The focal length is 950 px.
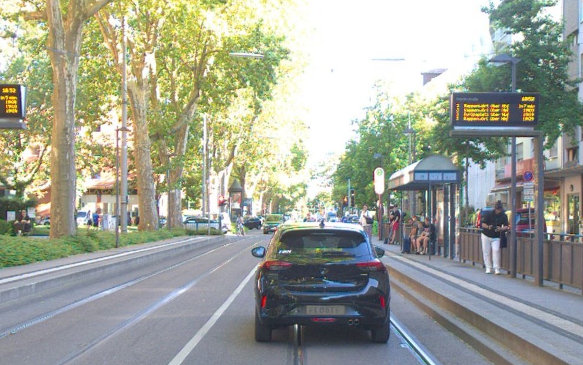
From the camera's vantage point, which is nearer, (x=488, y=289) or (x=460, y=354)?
(x=460, y=354)

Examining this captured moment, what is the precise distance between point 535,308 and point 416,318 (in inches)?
94.9

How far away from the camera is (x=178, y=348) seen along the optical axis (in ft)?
36.4

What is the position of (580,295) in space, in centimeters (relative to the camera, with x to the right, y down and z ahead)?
(467, 173, 1518)

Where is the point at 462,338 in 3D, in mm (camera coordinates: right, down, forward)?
(2147, 1856, 11806)

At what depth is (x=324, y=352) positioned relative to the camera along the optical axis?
1087cm

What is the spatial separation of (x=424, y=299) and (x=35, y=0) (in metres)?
21.7

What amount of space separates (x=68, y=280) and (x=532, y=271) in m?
9.55

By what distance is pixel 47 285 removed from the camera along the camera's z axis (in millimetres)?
18104

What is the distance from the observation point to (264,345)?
11378 millimetres

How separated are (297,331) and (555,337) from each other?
10.3 feet

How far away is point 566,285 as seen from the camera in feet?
56.6

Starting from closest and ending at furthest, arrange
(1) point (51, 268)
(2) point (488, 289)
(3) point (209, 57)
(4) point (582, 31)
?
(2) point (488, 289) → (1) point (51, 268) → (4) point (582, 31) → (3) point (209, 57)

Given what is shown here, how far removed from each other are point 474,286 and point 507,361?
7133 mm

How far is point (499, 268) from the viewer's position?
2133 cm

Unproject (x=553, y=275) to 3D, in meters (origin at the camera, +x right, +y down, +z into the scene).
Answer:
(4.90, 1.65, 17.63)

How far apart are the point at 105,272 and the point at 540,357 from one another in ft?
52.3

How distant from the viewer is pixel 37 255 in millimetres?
26065

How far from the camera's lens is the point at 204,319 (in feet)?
46.7

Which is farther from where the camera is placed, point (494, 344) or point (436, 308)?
point (436, 308)

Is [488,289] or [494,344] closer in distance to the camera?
[494,344]

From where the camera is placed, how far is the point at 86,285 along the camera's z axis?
67.2 feet

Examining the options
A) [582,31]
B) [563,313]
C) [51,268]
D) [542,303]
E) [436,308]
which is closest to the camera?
[563,313]
